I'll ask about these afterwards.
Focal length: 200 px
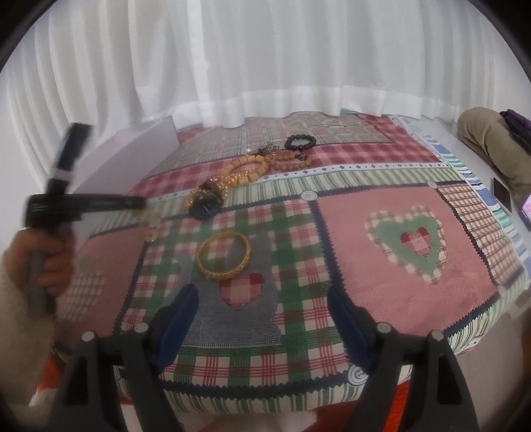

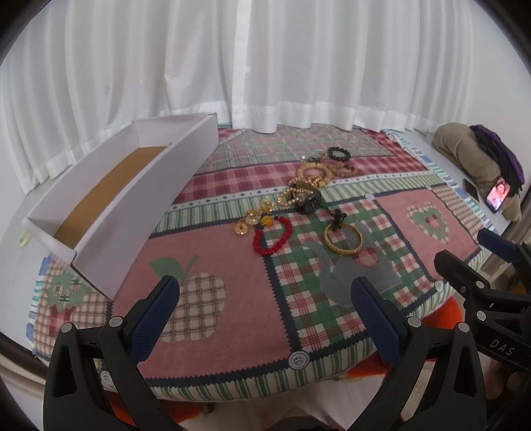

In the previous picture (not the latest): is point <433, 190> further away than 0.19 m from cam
Yes
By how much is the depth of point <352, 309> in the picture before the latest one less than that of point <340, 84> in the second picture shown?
0.49 m
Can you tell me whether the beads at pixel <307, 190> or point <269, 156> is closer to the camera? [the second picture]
The beads at pixel <307, 190>
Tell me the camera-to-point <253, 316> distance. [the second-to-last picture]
Around 0.18 m
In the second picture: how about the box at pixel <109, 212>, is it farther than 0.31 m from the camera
No
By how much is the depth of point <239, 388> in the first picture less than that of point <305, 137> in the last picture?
0.46 m
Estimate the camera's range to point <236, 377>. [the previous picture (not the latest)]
Around 0.14 m
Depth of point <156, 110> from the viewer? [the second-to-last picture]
Around 0.54 m
